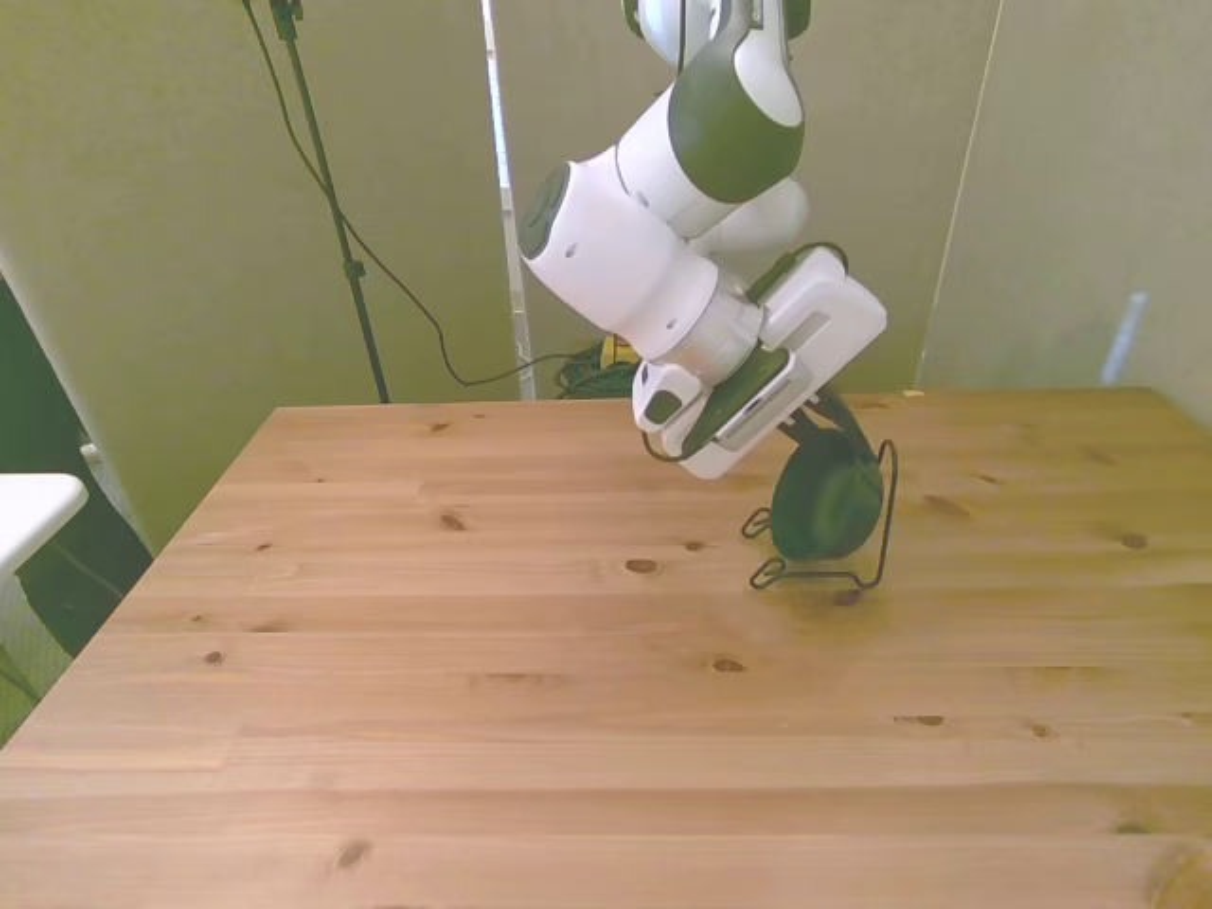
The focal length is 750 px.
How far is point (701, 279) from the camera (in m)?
0.523
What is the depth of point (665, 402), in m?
0.570
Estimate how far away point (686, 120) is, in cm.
48.0
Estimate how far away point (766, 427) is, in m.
0.601
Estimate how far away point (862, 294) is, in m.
0.534
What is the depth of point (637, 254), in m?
0.497
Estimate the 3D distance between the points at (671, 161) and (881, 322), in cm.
19.2
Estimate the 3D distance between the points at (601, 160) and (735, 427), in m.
0.227
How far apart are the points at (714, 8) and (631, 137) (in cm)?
11.1
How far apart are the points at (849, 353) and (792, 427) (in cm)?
7.9
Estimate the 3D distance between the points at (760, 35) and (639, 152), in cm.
11.3
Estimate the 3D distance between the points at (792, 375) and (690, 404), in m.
0.082
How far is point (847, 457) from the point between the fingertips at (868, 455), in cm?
2.5
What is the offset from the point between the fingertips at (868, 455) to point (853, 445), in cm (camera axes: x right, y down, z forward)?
-1.9, -0.8, -1.9
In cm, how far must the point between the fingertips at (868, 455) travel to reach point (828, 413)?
6.8
